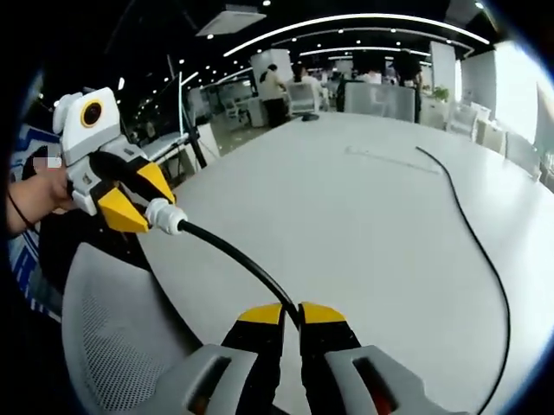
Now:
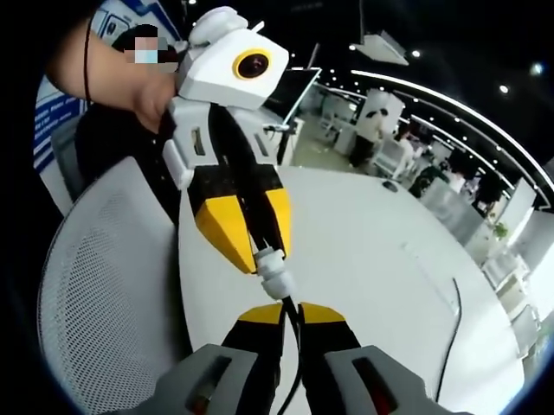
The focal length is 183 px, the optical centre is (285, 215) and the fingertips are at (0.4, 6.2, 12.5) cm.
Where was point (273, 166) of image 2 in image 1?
[142, 156]
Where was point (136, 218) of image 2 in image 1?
[113, 282]
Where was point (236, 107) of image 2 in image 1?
[104, 144]
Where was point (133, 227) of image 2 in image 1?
[114, 289]
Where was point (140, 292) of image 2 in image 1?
[149, 334]
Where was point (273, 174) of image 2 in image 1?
[142, 160]
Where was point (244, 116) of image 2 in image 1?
[112, 145]
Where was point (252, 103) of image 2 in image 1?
[111, 134]
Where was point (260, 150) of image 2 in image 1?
[128, 154]
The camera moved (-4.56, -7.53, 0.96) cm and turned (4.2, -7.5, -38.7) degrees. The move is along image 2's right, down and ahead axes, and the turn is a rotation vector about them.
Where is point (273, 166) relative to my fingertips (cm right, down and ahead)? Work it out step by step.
Same point in image 1: (142, 156)
Lens distortion: too large to triangulate
Estimated depth: about 13.6 cm
Right of the camera = (x - centre x) * depth / focal length = (273 - 285) * 13.6 / 183 = -0.9 cm
Down from the camera = (y - centre y) * depth / focal length = (166 - 215) * 13.6 / 183 = -3.6 cm
Offset = (right, down, depth) - fingertips = (-0.9, -3.6, 13.6) - (0.4, 6.2, 12.5) = (-1.3, -9.8, 1.1) cm
Between the fingers? no
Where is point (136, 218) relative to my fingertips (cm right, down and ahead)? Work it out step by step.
Same point in image 1: (113, 282)
Lens distortion: too large to triangulate
Estimated depth: about 21.0 cm
Right of the camera: about -22.6 cm
Down from the camera: about 0.5 cm
Offset = (right, down, depth) - fingertips = (-22.6, 0.5, 21.0) - (0.4, 6.2, 12.5) = (-23.0, -5.7, 8.5) cm
Between the fingers? no
